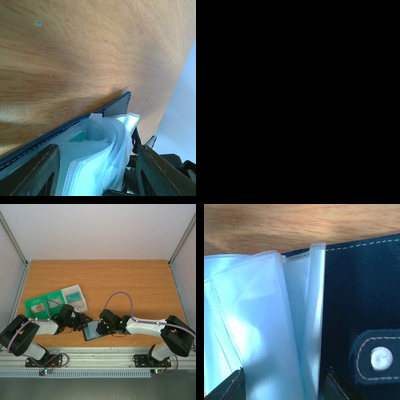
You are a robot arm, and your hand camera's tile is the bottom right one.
To line up on the white snap @ <381, 358>, the camera view shows the gripper should go up.
The side-to-side move that centers the gripper on the white snap @ <381, 358> is 3.7 centimetres right.
